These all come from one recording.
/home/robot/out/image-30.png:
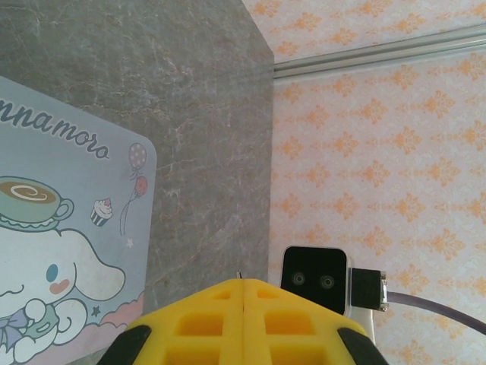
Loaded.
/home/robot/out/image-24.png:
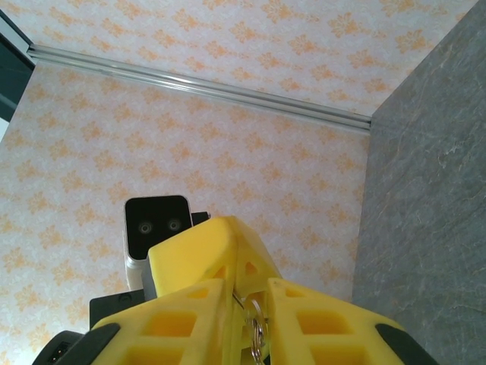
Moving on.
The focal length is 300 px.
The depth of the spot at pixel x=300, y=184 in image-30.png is 70.7 centimetres.
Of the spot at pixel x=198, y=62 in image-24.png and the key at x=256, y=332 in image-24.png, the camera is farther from the spot at pixel x=198, y=62 in image-24.png.
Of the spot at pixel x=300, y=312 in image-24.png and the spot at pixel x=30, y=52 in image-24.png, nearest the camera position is the spot at pixel x=300, y=312 in image-24.png.
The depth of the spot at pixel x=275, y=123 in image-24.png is 81.2 centimetres.
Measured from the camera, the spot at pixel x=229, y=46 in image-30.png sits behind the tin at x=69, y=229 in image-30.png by 34.5 centimetres.
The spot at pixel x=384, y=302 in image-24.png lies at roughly 48.9 centimetres from the camera.
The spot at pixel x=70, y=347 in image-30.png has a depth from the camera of 14.9 centimetres.
